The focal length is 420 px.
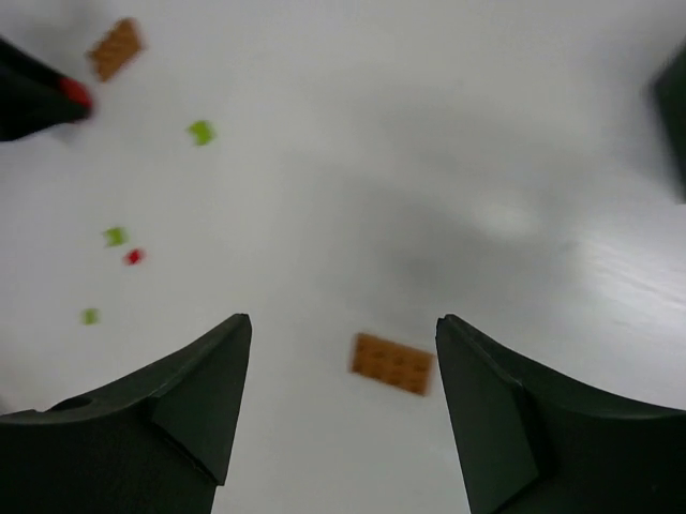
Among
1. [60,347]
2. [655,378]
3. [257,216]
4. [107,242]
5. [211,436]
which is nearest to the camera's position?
[211,436]

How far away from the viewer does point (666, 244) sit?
253mm

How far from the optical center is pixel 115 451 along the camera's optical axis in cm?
6.2

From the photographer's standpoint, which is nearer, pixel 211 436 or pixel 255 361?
pixel 211 436

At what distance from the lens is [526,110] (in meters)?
0.278

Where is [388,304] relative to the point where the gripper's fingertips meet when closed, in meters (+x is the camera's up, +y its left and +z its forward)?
(-0.011, -0.032, 0.179)

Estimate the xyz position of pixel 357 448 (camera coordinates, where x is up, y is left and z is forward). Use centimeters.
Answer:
(-15.5, -0.5, 34.9)

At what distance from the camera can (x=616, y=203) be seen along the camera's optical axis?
0.261 metres

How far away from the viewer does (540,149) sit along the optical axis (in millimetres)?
276

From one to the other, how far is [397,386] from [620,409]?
0.268 m

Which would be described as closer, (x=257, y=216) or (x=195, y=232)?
(x=257, y=216)

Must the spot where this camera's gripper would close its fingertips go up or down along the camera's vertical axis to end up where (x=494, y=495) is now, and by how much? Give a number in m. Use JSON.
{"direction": "down", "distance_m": 0.031}

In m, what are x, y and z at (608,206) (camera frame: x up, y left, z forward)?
(0.035, -0.162, 0.263)

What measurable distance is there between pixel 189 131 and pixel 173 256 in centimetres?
12.1

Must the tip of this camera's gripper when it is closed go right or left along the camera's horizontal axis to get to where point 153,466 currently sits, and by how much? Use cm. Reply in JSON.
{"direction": "left", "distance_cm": 3.2}

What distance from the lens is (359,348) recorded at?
1.106 ft

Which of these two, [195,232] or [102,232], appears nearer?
[195,232]

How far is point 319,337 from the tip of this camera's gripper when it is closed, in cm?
21.1

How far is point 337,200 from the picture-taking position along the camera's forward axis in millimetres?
337

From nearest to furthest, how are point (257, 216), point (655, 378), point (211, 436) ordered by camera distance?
point (211, 436) → point (655, 378) → point (257, 216)

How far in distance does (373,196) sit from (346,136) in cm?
5.2

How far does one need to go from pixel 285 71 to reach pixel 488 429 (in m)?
0.328

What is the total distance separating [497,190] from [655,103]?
100 mm

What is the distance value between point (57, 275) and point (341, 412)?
0.379 meters

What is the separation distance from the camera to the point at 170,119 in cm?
39.9

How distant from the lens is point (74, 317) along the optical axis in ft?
1.585

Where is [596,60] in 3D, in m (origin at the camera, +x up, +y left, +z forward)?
(0.126, -0.153, 0.259)
